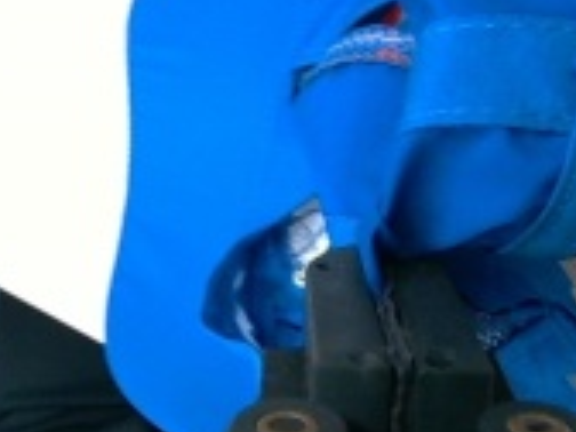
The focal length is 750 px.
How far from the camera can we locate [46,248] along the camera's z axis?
352 mm

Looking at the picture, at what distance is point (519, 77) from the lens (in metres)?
0.089

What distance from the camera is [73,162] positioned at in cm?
33.7

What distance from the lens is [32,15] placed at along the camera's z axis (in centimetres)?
34.9

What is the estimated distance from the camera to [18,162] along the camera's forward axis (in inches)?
14.23

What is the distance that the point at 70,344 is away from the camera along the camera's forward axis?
450 millimetres

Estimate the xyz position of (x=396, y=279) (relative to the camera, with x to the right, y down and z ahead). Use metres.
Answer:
(0.014, 0.008, 0.098)

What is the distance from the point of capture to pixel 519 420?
0.232 feet

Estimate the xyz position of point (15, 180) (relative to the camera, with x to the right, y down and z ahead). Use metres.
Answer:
(-0.131, -0.017, 0.364)

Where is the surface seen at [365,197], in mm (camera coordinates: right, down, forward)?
(11, -3, 107)

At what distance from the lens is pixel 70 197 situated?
339 mm

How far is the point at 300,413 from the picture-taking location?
0.236 feet
